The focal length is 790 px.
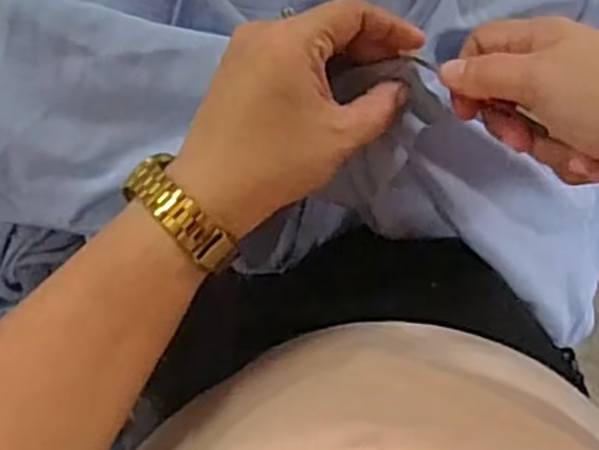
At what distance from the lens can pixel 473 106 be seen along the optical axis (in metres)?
0.35

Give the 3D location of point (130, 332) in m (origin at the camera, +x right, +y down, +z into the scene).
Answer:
(-0.063, 0.039, 0.310)

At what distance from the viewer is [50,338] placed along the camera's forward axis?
0.30 m

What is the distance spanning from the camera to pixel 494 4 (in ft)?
1.47

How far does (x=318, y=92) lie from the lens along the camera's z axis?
1.041ft

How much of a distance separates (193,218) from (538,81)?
0.15 m

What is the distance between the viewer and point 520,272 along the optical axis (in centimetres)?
49.3

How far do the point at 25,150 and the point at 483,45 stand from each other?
238 mm

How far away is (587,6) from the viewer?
451mm

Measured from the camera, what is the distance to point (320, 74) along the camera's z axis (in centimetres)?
31.8

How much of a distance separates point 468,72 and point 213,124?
110 mm

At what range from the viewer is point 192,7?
1.364 ft

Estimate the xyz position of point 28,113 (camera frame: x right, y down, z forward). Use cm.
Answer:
(-13.7, -5.8, 40.1)

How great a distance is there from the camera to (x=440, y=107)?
36.7 cm

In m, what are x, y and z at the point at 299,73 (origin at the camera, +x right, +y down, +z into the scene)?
(0.000, -0.061, 0.310)

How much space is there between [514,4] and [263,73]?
210 millimetres
